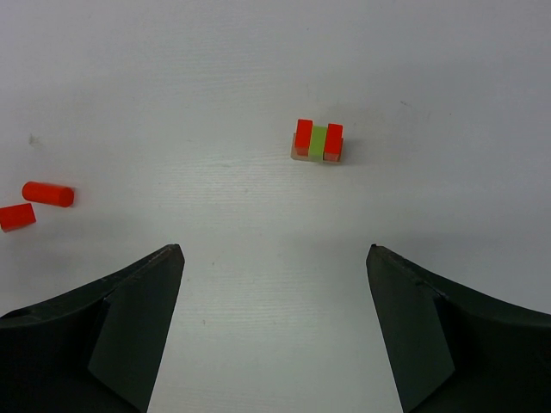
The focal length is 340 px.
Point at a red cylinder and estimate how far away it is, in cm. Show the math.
Pixel: (50, 194)
Endpoints: (22, 189), (73, 198)
Span in pixels = sqrt((73 - 22)**2 + (198 - 189)**2) = 52 px
Actual span ~ 5.7 cm
Depth = focal length * actual span / span in pixels = 340 * 5.7 / 52 = 37.3 cm
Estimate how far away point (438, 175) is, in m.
0.342
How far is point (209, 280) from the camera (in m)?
0.381
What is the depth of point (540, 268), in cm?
32.8
